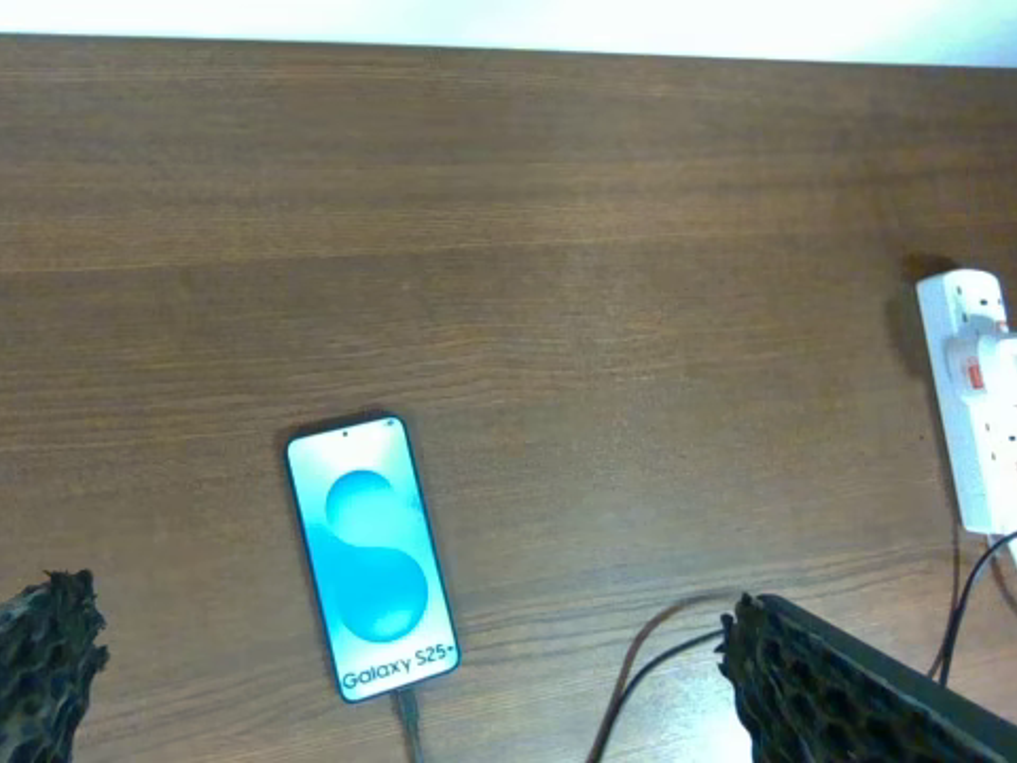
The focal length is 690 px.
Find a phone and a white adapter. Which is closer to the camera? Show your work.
Phone: at (350, 463), depth ≈ 41.4 cm
White adapter: at (990, 371), depth ≈ 49.7 cm
Compare the depths: 41.4 < 49.7
Closer to the camera: phone
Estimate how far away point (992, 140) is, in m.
0.613
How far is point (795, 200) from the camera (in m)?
0.544
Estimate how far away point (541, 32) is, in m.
0.486
